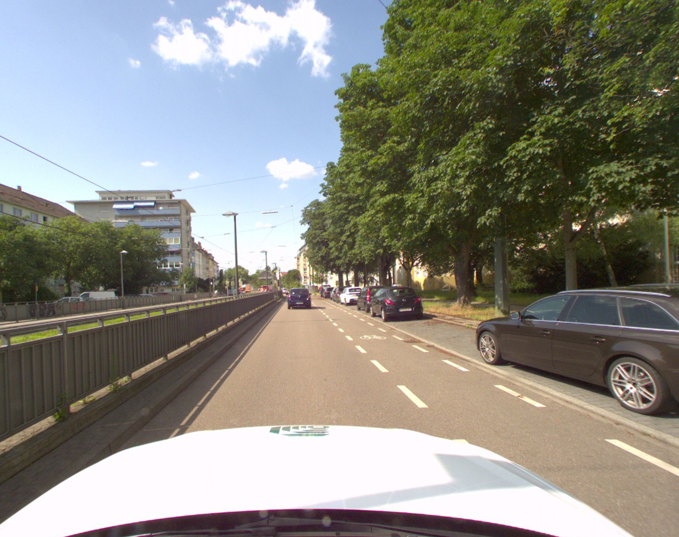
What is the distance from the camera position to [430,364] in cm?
738

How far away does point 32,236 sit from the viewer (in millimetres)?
29553

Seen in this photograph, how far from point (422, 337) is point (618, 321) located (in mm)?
6493

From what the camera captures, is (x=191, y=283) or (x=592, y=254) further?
(x=191, y=283)

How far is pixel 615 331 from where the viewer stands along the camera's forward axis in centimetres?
501

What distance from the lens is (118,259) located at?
46153 mm

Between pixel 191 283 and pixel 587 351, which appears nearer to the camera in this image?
pixel 587 351

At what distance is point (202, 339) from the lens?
8.69 m

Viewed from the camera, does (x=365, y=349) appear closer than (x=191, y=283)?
Yes

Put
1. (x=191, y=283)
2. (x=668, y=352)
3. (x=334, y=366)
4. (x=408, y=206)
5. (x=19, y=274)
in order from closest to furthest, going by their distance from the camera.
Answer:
(x=668, y=352), (x=334, y=366), (x=408, y=206), (x=19, y=274), (x=191, y=283)

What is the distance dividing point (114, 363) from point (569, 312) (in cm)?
631

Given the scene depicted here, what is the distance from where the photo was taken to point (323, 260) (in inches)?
1864

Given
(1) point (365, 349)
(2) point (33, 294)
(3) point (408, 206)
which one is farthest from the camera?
(2) point (33, 294)

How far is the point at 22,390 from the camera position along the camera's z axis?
9.11 ft

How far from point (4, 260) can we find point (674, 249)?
42709mm

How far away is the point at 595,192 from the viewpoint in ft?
30.1

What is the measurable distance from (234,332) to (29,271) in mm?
25351

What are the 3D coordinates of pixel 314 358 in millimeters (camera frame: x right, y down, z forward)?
(-594, 1922, 7773)

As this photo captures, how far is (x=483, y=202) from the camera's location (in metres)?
11.7

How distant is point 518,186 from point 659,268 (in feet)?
83.4

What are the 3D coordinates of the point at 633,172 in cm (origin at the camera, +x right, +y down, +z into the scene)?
(612, -199, 873)

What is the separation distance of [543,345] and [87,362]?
6.38 meters

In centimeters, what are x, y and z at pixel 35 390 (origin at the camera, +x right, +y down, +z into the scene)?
(-274, 108, 291)
